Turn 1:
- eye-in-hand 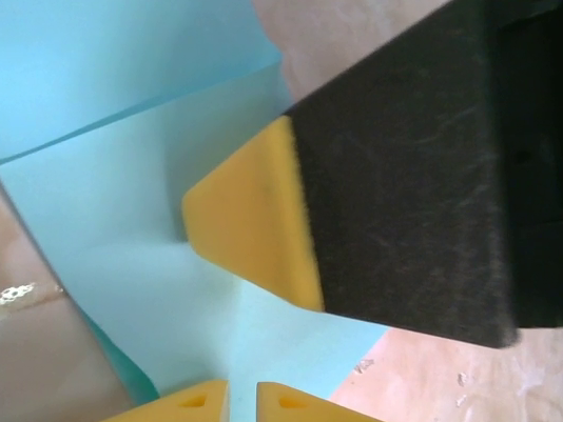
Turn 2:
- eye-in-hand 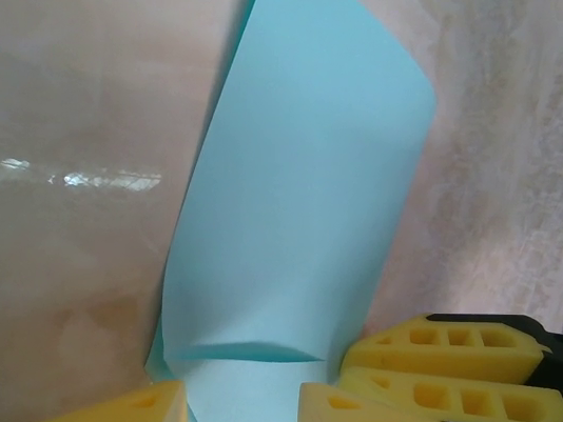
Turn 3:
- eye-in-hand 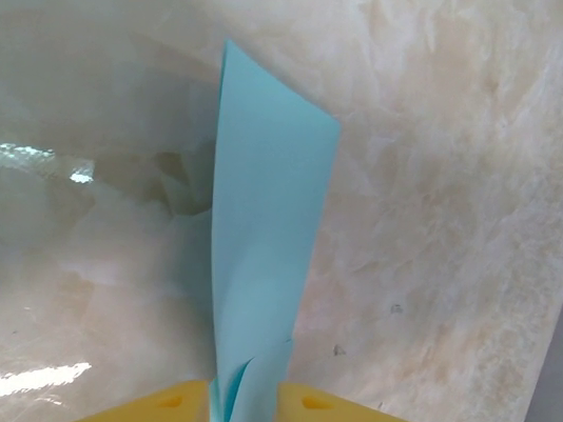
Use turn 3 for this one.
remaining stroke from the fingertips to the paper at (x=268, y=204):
3 inches
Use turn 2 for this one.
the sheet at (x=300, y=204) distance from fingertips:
2 inches
